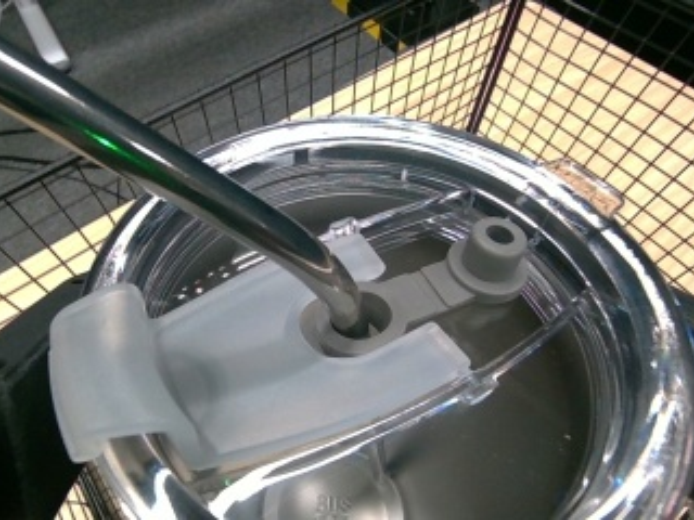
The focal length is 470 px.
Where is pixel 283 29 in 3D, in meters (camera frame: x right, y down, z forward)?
(-0.206, -0.738, 1.488)

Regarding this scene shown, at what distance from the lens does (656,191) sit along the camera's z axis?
412mm

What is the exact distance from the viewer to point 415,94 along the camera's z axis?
421mm

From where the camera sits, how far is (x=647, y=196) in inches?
16.20

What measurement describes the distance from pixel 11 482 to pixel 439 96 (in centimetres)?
42.4

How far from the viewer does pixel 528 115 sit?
1.487 ft

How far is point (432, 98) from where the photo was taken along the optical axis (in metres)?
0.413

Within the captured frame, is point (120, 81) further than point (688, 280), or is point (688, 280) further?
point (120, 81)

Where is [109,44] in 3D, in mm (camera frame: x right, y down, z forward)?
(-735, -668, 1401)

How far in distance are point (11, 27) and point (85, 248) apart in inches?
60.77

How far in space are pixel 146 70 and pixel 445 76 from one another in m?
1.211

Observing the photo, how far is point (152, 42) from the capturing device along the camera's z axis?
142.2 centimetres

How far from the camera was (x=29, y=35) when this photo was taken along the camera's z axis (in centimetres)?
136.9

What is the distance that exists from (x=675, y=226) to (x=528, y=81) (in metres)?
0.183

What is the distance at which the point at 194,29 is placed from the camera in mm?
1466
